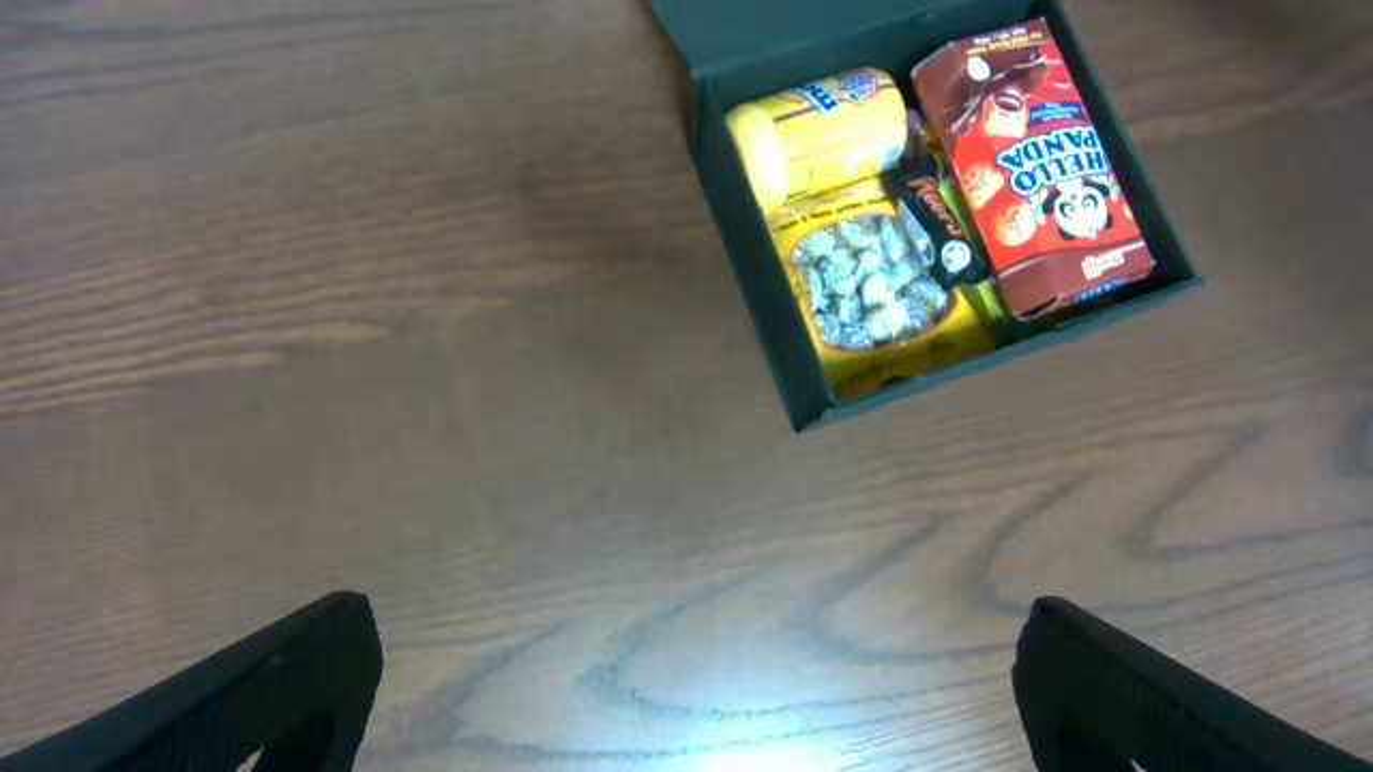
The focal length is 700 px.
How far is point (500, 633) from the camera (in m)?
0.37
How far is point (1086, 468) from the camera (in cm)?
39.7
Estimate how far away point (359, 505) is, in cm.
38.1
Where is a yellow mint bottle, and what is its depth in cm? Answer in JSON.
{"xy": [818, 131], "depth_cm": 35.4}
